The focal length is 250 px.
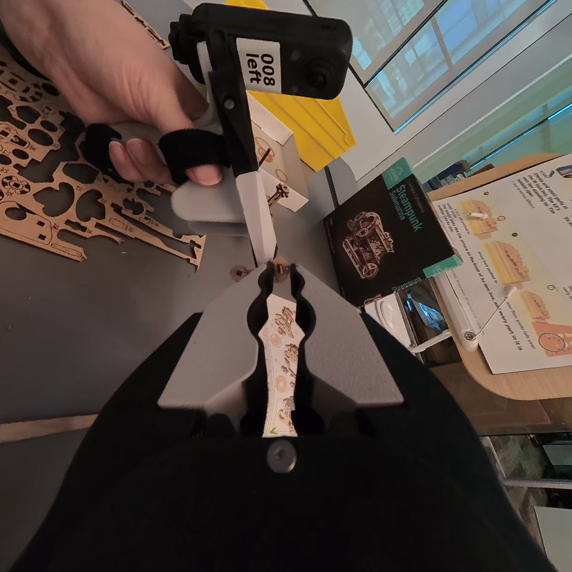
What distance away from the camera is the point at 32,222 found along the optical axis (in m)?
0.162

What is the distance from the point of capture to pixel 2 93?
172 millimetres

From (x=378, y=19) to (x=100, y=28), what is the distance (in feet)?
10.368

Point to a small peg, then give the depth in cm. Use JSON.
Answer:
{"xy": [279, 268], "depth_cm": 15.0}

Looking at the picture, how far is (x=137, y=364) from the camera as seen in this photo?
0.572 ft

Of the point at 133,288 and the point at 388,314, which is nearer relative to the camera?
the point at 133,288

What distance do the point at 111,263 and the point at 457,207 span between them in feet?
1.594

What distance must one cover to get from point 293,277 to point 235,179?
7.8 cm

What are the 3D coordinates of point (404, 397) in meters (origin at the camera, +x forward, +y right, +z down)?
(0.065, 0.032, 0.030)

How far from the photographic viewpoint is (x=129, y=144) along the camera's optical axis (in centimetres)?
15.7

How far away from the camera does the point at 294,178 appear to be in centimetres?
44.9

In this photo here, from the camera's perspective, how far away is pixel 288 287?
0.330m

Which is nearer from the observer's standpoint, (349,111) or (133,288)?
(133,288)

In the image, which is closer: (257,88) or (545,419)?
(257,88)

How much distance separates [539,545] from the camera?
264.2 cm

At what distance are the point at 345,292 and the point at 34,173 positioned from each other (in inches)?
14.86

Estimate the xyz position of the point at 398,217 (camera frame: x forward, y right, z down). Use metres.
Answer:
(0.368, 0.170, -0.102)

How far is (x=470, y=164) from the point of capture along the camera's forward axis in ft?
11.741

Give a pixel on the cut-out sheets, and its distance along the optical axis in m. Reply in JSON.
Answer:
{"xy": [40, 189], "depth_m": 0.170}
